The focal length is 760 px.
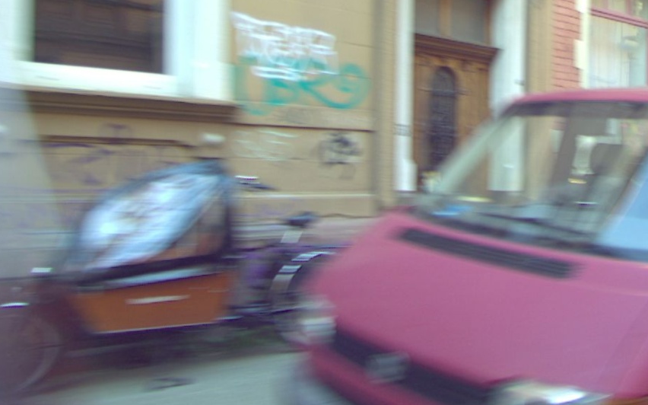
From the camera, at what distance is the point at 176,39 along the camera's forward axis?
5.65m

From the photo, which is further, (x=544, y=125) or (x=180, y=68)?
(x=180, y=68)

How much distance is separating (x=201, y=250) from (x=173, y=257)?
57 cm

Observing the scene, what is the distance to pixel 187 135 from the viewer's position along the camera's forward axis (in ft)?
17.8

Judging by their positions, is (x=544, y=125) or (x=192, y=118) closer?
(x=544, y=125)

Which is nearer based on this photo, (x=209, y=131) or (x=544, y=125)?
(x=544, y=125)

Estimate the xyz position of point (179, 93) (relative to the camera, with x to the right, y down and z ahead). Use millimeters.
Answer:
(-1002, -735, 5370)

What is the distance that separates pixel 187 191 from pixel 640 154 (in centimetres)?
295

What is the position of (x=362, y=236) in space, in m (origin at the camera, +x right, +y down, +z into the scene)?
(0.17, 0.14, 3.40)

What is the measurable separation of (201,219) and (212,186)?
0.31m

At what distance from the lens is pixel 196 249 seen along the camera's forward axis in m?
5.30

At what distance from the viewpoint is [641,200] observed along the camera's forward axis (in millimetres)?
3944

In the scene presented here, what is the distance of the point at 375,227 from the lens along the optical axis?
3398 mm

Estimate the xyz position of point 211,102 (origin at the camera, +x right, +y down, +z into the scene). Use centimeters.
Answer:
(-79, -69, 545)

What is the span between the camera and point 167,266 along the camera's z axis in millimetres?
4656

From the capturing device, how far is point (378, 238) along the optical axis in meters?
3.24

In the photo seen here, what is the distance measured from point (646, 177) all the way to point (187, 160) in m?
2.98

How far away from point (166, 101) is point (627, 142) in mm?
3031

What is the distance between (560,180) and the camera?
4.34 metres

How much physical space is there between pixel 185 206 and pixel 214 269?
2.30 ft

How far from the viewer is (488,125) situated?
12.5 feet
